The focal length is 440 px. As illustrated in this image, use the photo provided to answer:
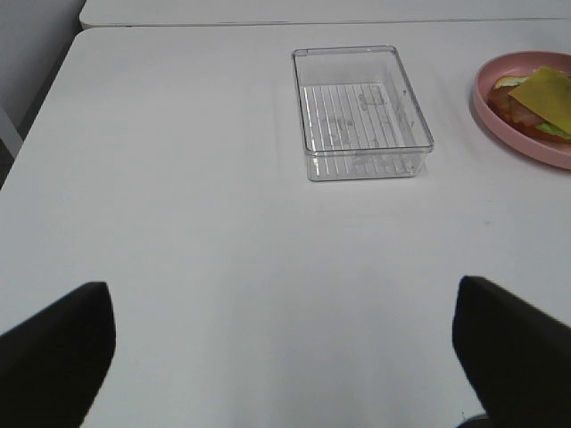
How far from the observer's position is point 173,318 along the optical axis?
14.81 inches

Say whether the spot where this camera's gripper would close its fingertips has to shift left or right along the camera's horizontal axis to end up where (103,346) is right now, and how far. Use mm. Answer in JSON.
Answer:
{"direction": "left", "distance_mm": 46}

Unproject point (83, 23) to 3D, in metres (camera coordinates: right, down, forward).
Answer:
(-0.312, -0.266, 0.692)

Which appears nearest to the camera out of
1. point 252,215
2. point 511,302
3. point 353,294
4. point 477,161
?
point 511,302

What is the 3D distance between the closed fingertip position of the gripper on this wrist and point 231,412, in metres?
0.248

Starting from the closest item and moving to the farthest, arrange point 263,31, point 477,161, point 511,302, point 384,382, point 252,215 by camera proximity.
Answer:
point 511,302
point 384,382
point 252,215
point 477,161
point 263,31

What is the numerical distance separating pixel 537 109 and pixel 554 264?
19.3cm

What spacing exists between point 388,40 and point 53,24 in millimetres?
502

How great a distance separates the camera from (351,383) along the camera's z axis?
342 millimetres

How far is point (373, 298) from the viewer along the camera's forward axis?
1.279 feet

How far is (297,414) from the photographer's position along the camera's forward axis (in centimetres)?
32.8

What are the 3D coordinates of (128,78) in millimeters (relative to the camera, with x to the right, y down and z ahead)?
(-210, -158, 602)

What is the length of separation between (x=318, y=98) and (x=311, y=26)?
18.1 centimetres

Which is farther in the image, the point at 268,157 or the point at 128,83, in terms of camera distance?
the point at 128,83

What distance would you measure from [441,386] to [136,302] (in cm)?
25.9

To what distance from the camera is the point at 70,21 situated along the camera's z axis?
707 mm

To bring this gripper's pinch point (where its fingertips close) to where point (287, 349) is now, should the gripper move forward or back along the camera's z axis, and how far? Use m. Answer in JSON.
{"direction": "forward", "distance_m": 0.238}

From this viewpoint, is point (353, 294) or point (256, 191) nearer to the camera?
point (353, 294)

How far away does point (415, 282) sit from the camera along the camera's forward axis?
40.1 centimetres

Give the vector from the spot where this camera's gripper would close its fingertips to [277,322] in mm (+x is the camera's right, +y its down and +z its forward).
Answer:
(-5, 77, 253)

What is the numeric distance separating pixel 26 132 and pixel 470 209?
1.881 feet

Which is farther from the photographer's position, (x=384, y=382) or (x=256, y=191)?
(x=256, y=191)

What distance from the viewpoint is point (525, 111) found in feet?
1.687

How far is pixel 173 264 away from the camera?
1.348 ft

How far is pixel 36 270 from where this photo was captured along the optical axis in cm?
40.6

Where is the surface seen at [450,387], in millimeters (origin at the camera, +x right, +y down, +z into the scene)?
(128, 149, 342)

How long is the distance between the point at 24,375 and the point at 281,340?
11.80 inches
